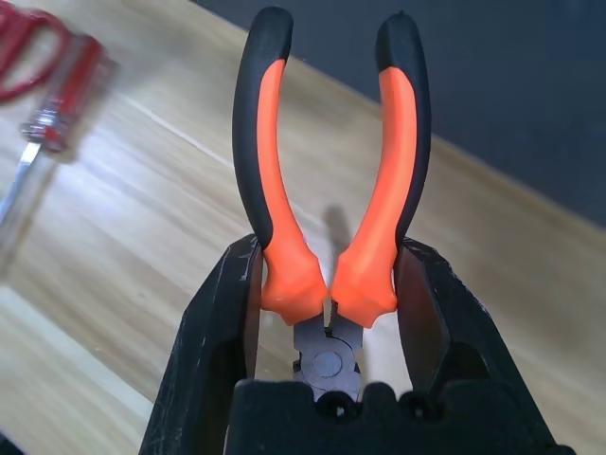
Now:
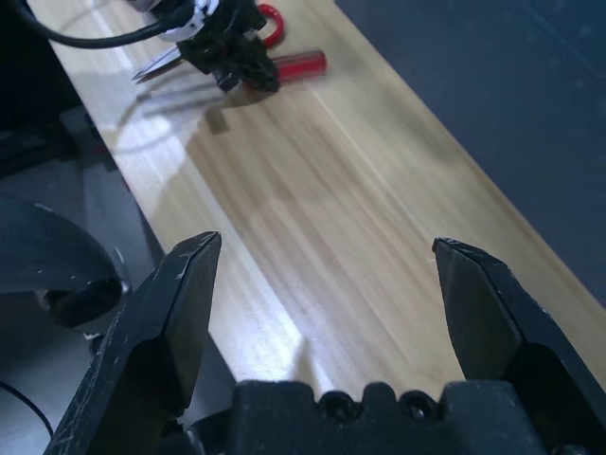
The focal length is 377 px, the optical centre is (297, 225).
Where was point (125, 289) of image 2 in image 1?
hidden
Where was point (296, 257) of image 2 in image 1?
hidden
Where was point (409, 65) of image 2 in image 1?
[247, 14]
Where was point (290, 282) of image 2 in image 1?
hidden
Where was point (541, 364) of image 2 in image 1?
on the gripper
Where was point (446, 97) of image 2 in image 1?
[307, 38]
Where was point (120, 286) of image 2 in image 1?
hidden
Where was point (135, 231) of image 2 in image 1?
hidden
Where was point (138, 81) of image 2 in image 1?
out of view
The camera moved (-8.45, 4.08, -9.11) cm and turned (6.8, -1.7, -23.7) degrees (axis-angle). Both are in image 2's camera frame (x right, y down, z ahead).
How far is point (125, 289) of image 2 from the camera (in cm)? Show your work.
Same point in image 1: hidden, so can't triangulate
Depth by eye ≈ 55.2 cm
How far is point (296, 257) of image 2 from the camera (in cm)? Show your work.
Same point in image 1: hidden, so can't triangulate
Depth by eye ≈ 29.4 cm
